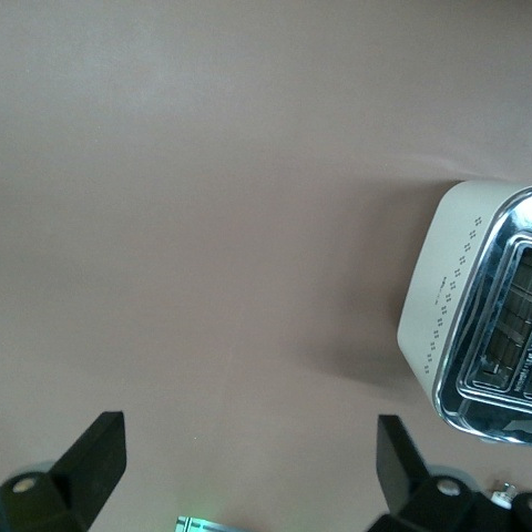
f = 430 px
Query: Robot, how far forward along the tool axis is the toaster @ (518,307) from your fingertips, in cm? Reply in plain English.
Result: In the pointing direction, the distance still to close between the jaws and the toaster @ (518,307) is 24.7 cm.
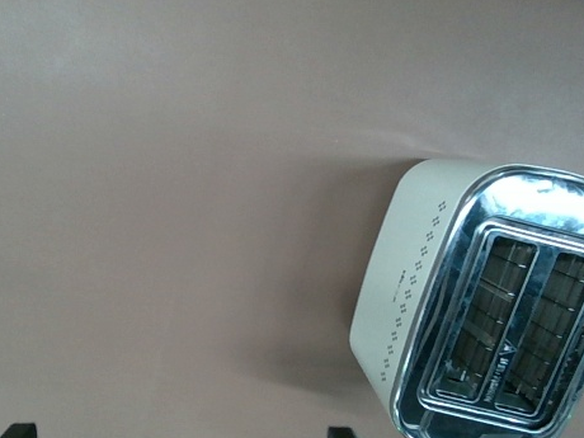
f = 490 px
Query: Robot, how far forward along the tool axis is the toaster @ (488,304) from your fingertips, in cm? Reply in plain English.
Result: In the pointing direction, the distance still to close between the jaws and the toaster @ (488,304) is 24.5 cm.
